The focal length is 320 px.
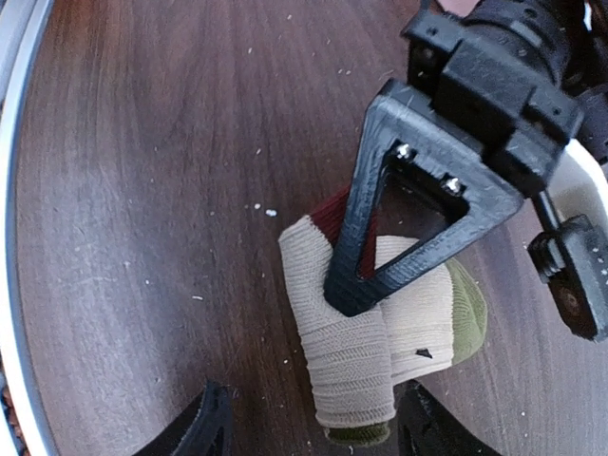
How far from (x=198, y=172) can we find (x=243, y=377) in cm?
9.5

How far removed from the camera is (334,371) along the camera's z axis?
0.377ft

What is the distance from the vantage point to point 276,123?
0.163 m

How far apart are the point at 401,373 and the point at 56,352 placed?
0.517 feet

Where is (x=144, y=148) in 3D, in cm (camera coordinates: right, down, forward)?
(-7.8, -3.7, 13.6)

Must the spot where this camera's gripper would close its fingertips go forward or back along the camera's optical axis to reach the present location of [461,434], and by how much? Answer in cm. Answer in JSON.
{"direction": "back", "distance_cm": 3.5}

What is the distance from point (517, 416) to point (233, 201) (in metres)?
0.243

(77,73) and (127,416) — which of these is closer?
(127,416)

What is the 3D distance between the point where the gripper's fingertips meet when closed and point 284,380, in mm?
44

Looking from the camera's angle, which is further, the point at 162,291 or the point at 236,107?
the point at 236,107

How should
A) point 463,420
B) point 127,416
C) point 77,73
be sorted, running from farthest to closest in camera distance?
point 463,420
point 77,73
point 127,416

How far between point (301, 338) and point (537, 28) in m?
0.167

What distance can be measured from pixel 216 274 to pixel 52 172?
0.094 m

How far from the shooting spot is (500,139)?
89mm

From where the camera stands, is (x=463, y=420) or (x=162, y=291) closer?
(x=162, y=291)

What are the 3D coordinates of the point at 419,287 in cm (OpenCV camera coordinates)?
(5.5, 3.1, 15.2)

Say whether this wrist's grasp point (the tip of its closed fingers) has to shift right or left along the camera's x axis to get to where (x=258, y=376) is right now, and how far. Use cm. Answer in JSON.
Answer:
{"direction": "left", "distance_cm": 2.3}

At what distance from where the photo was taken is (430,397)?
7.6 cm

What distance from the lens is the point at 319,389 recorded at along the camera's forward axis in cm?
11.7

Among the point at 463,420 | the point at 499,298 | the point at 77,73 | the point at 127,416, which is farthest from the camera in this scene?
the point at 499,298

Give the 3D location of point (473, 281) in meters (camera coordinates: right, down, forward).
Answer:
(0.104, 0.035, 0.183)

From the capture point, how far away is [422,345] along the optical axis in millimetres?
145

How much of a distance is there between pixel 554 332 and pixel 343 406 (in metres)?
0.220

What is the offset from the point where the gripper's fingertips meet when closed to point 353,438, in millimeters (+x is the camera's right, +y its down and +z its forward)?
(16, 28, 14)

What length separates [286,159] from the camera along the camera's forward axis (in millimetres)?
160

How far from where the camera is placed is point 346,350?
0.380 feet

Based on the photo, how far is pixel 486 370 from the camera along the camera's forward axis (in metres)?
0.172
